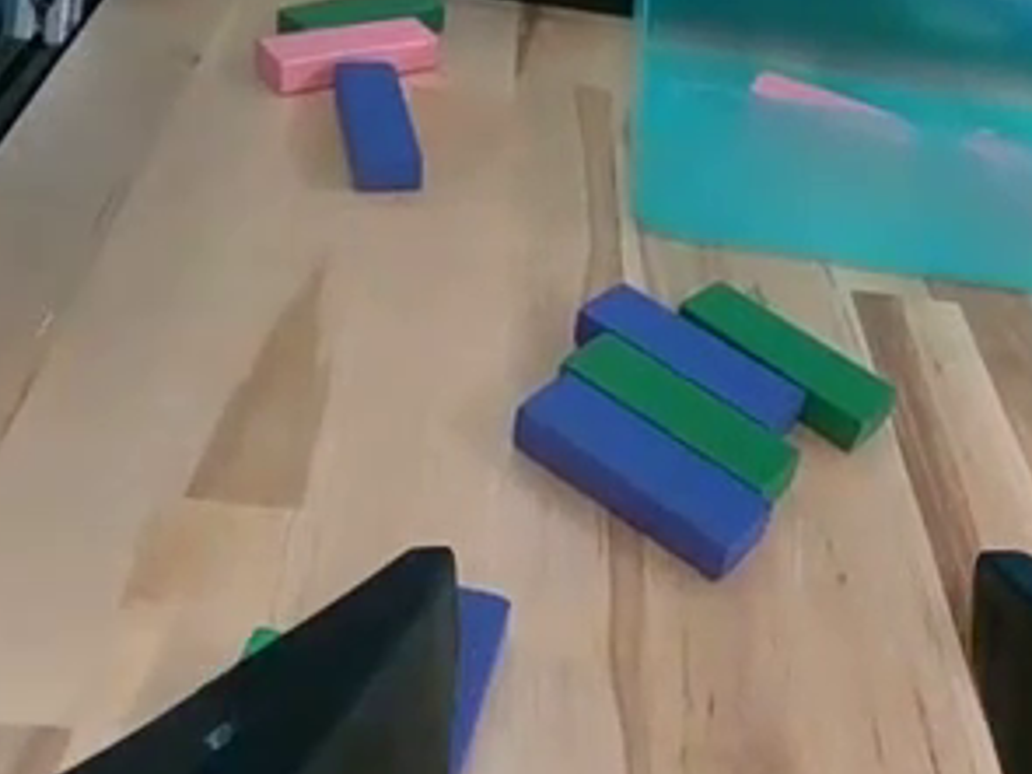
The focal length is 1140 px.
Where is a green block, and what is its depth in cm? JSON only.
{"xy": [844, 394], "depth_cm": 36.4}
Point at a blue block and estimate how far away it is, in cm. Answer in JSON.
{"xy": [659, 485], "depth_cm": 31.9}
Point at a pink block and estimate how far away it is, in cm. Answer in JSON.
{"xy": [302, 54], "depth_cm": 47.0}
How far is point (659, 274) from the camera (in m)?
0.419
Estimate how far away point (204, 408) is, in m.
0.329
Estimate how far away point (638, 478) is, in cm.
31.8
